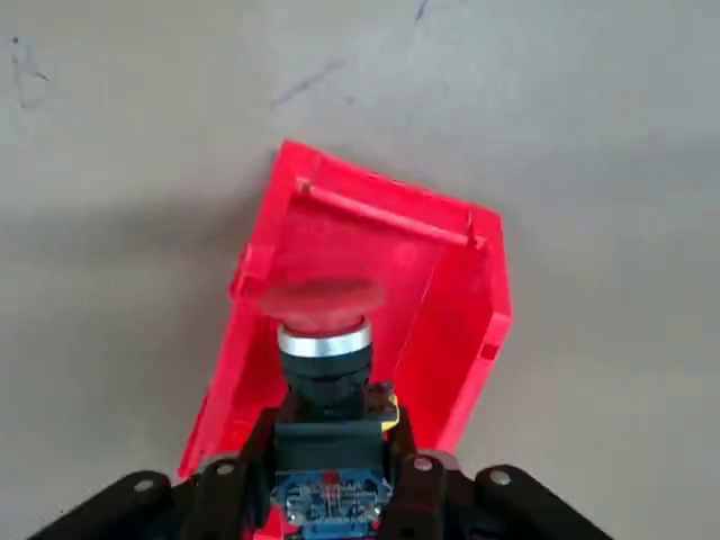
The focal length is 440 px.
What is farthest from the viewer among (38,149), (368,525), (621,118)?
(621,118)

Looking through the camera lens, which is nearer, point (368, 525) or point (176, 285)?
point (368, 525)

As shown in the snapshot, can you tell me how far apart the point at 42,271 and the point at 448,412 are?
22.4 cm

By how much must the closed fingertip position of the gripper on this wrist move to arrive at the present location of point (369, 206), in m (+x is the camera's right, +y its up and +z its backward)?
(0.012, 0.083, -0.035)

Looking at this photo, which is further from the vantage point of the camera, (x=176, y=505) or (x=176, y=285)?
(x=176, y=285)

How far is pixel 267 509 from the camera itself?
0.404 feet

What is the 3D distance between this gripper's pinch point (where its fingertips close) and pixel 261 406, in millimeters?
101

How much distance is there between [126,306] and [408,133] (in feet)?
0.600

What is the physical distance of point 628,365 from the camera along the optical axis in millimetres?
286

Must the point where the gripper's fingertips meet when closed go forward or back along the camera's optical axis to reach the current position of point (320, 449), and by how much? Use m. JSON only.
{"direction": "back", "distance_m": 0.028}

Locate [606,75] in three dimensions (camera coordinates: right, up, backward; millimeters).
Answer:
(134, 107, -235)

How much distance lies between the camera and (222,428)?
195mm

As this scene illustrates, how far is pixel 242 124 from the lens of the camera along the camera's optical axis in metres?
0.223

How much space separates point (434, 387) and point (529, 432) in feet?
0.394

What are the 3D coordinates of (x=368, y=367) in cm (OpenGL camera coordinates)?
(0.2, -3.1, -14.2)

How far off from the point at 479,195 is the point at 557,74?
0.075m

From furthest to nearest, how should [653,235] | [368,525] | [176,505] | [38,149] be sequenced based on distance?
[653,235], [38,149], [368,525], [176,505]

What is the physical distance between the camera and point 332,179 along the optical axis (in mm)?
196

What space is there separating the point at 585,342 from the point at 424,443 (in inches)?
5.45

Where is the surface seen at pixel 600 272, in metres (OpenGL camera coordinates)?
(0.147, -0.001, -0.266)

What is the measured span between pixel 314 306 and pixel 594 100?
20.4cm

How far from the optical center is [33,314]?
23.9 centimetres

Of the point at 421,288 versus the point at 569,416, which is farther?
the point at 569,416

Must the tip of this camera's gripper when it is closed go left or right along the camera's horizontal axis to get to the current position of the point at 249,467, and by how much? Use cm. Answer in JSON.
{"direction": "left", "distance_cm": 2.0}

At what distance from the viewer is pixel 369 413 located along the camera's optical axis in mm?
134

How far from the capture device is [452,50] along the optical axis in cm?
22.4

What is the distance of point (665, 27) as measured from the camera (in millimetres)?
231
